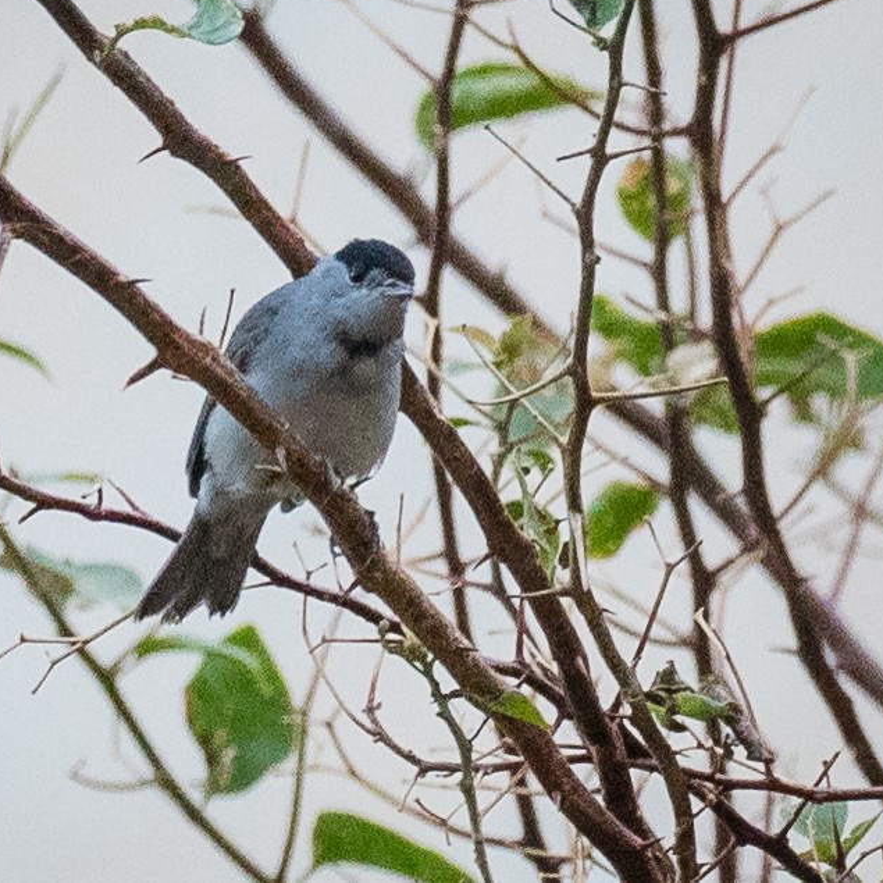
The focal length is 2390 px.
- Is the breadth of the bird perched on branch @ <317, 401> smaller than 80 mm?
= Yes
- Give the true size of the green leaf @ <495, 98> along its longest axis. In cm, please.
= 5.1
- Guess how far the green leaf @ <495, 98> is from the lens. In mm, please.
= 661
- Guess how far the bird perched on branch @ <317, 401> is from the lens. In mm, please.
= 674
